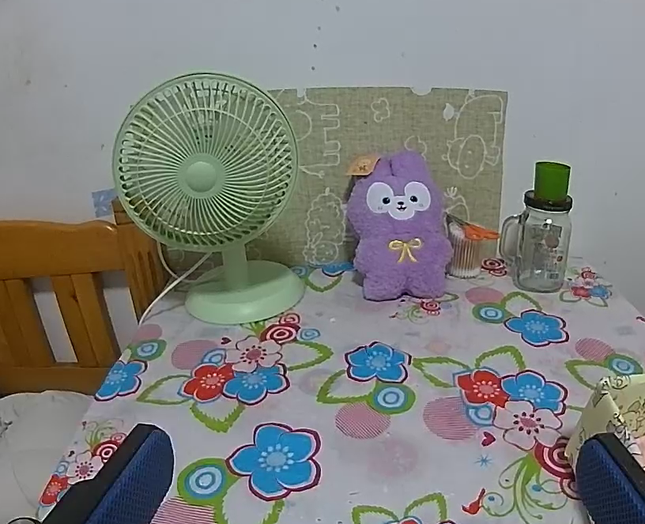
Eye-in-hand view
measured depth of the orange lid at pixel (x=480, y=233): 27.3 in
depth to the purple plush rabbit at pixel (x=397, y=228): 26.3 in
sensor-to-green patterned board at pixel (x=407, y=133) distance: 29.0 in
more distant of the counter at pixel (x=336, y=473) / the green cap at pixel (x=552, y=180): the green cap
depth of the green desk fan at pixel (x=209, y=197): 21.0 in
measured depth of the spot at (x=519, y=510): 13.0 in
the spot at (x=284, y=182) depth (from camera): 22.3 in
depth of the spot at (x=205, y=132): 20.1 in
